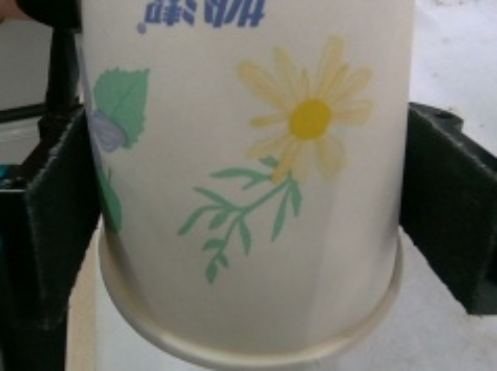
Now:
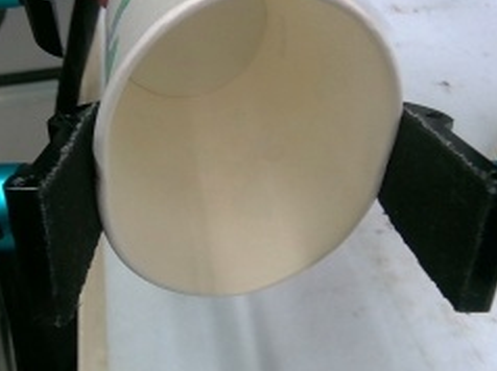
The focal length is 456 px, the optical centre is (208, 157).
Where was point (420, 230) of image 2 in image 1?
on the gripper
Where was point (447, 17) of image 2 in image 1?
out of view
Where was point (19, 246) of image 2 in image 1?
on the gripper
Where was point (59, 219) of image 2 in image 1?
on the gripper
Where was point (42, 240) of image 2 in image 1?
on the gripper
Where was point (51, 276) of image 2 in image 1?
on the gripper
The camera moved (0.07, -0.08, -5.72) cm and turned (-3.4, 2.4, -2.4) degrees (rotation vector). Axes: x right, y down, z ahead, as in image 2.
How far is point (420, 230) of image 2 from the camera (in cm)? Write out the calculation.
Match in image 1: it moves with the camera, so can't triangulate
Depth by eye ~ 9.0 cm
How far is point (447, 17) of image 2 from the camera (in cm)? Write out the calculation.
Match in image 1: out of view, so can't triangulate
Depth by eye ~ 40.6 cm
